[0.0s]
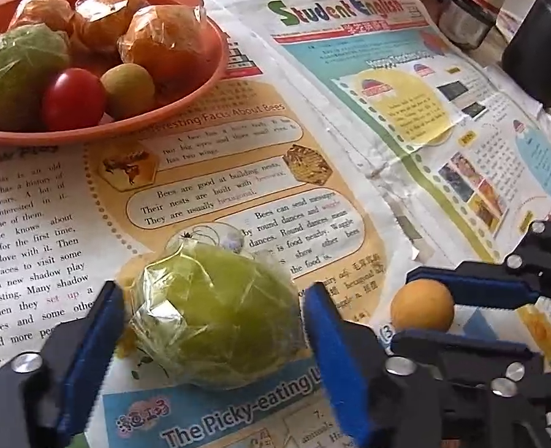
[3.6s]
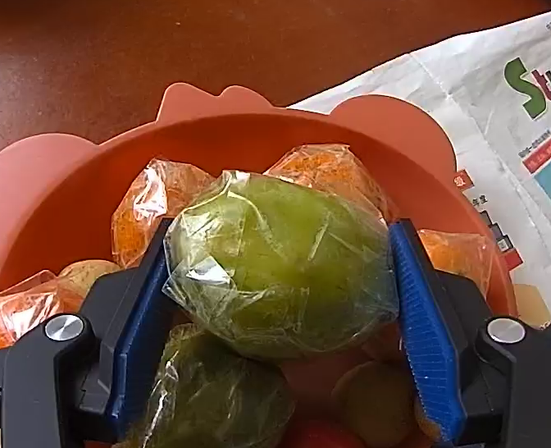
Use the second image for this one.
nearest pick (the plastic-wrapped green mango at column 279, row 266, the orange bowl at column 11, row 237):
plastic-wrapped green mango
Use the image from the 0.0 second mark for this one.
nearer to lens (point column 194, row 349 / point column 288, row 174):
point column 194, row 349
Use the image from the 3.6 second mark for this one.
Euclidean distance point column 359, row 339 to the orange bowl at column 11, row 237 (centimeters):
9.6
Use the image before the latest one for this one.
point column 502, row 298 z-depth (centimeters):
13.9
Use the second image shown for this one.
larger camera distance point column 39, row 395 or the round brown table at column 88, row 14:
round brown table at column 88, row 14
